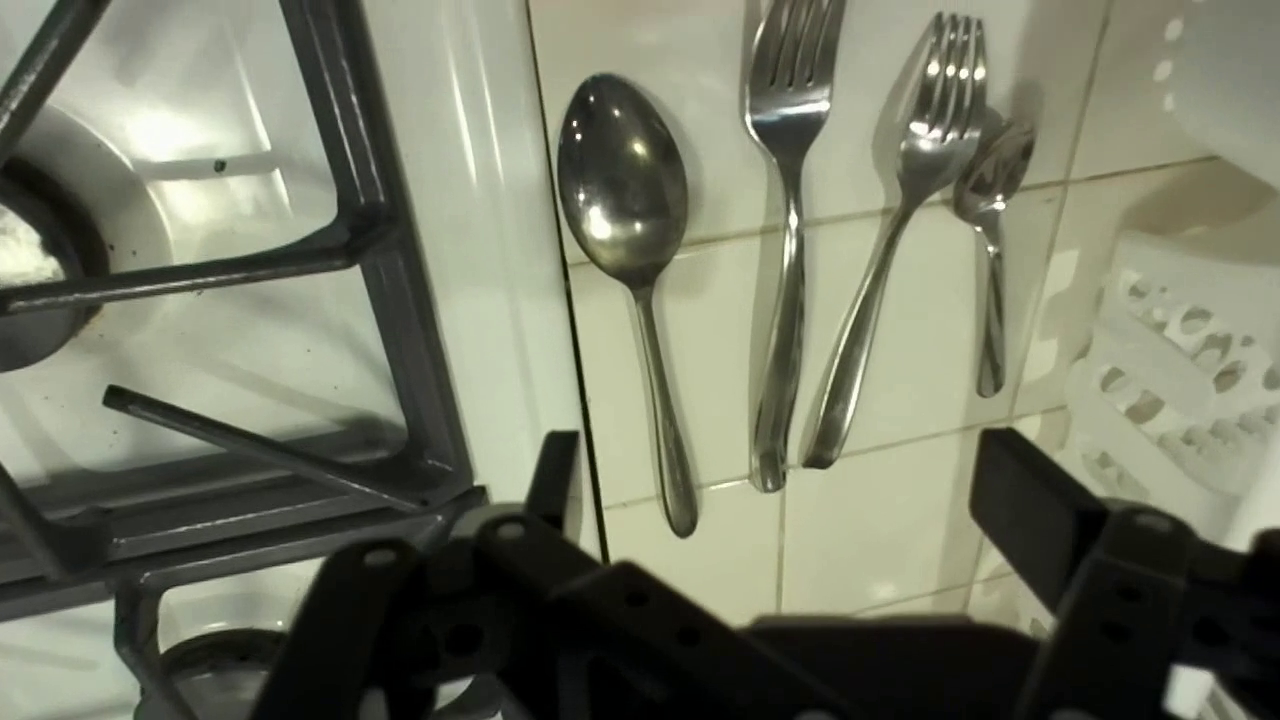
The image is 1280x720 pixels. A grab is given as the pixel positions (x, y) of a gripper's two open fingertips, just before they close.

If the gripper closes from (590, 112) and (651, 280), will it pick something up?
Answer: No

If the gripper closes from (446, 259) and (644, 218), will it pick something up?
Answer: No

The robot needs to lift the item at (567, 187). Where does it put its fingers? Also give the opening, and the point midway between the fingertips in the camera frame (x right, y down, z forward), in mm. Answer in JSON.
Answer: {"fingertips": [[533, 237], [701, 233]], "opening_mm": 57, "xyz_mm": [-8, -44, 246]}

